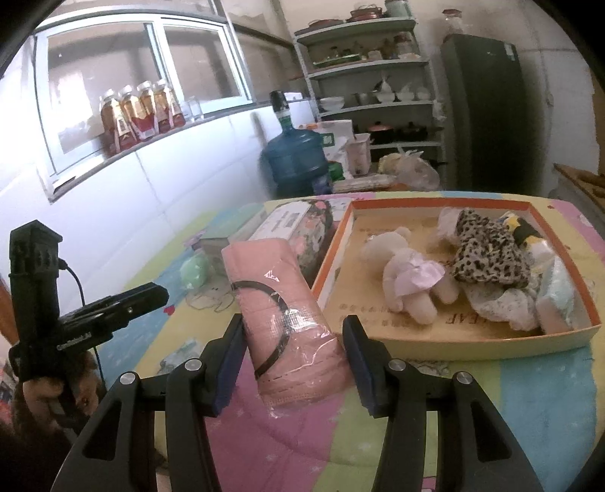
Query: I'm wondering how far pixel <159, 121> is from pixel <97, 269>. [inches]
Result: 16.6 inches.
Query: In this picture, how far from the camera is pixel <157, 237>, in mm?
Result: 520 millimeters.
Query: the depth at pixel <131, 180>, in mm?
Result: 434 millimeters.
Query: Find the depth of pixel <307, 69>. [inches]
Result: 54.2 inches.
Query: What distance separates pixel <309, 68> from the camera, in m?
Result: 1.379 meters.
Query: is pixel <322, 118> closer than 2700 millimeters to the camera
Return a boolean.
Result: True
